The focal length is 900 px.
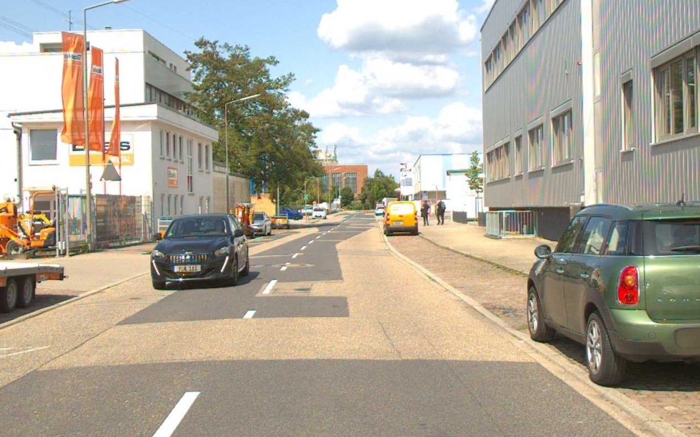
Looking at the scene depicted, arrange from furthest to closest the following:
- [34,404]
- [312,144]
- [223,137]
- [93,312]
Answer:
[312,144], [223,137], [93,312], [34,404]

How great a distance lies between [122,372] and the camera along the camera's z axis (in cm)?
850

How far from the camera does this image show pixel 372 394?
7407mm

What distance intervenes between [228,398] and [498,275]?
569 inches

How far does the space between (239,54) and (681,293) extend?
71392 mm

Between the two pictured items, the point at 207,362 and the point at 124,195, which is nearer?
the point at 207,362

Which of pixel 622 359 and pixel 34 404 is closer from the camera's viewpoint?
pixel 34 404

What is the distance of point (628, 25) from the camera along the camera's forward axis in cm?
2143

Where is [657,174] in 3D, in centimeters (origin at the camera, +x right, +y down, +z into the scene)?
(666, -90, 1942)

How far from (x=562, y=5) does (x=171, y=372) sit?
22.7 m

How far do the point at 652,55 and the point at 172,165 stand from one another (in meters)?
31.4

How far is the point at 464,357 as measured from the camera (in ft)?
31.1

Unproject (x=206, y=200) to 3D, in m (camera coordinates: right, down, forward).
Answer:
(-8.75, -1.05, 54.86)

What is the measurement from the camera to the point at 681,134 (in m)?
18.1

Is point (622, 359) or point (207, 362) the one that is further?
point (207, 362)

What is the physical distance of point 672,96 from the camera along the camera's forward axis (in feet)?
61.5

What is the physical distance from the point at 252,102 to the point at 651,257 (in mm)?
64308

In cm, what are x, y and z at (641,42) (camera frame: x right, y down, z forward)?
(662, -380, 2036)

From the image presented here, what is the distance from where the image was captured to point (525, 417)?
6.69 meters

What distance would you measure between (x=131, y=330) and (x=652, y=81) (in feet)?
42.7

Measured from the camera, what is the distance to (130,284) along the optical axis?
20.3 metres

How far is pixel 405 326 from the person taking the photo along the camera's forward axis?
11.9 metres

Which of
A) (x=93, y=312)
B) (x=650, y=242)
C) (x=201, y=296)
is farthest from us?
(x=201, y=296)
